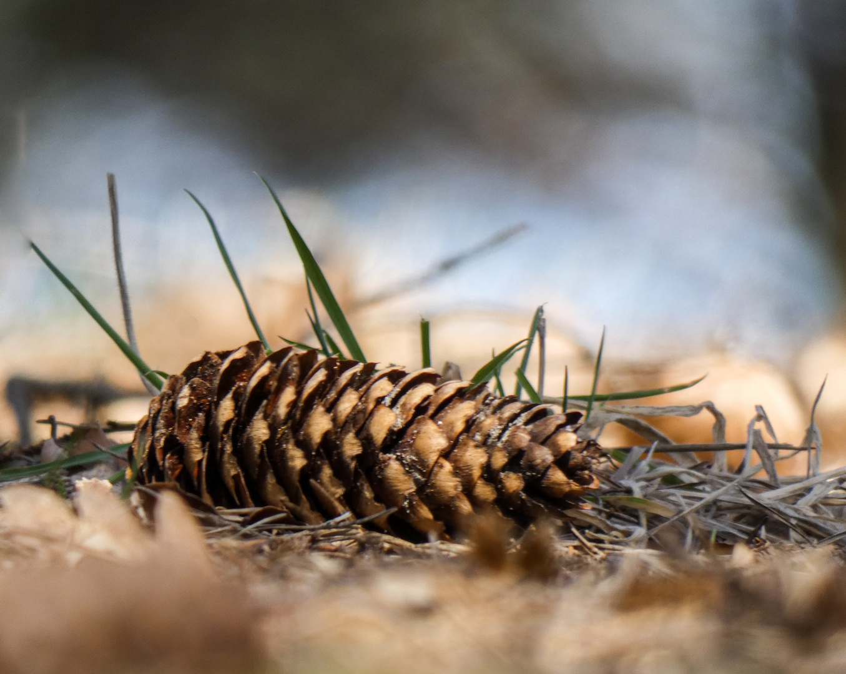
**Question:** Looking at this photo, is the green grass blade seen at (319,284) farther from the camera than the pine cone seen at (357,443)? Write 1 for yes and 0 for no.
**Answer:** 1

**Question:** Looking at this photo, is the dry plant stem seen at (123,275) farther from the camera than pixel (432,417)? Write 1 for yes and 0 for no.
**Answer:** 1

**Question:** So is pixel (291,459) further from the camera than 8.2 cm, would you say? Write 1 for yes and 0 for no.
**Answer:** 1

**Question:** Estimate the camera's range to pixel (234,472). (Unit: centimeters) Roughly is fine.
**Answer:** ~17 cm.

**Question:** Estimate how far from the lens pixel (173,420) is. (Unit: centimeters) Roughly is fine.
**Answer:** ~17 cm.

